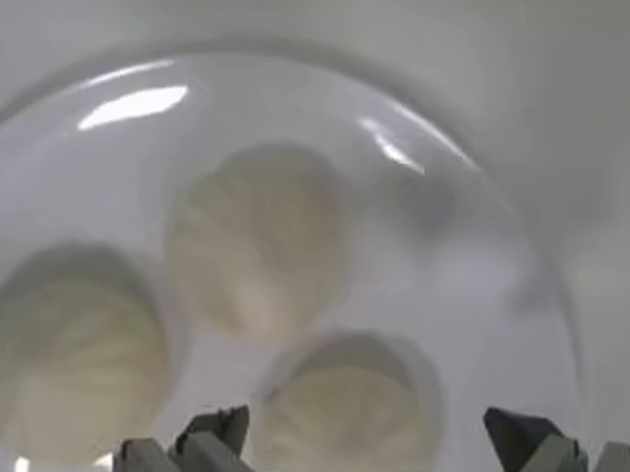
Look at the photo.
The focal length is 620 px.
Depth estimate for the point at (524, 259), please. 0.299 m
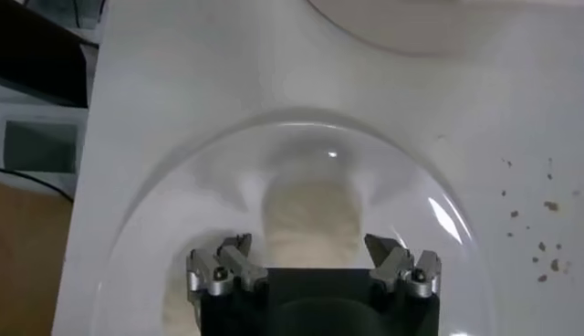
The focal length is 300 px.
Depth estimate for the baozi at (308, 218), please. 0.265 m
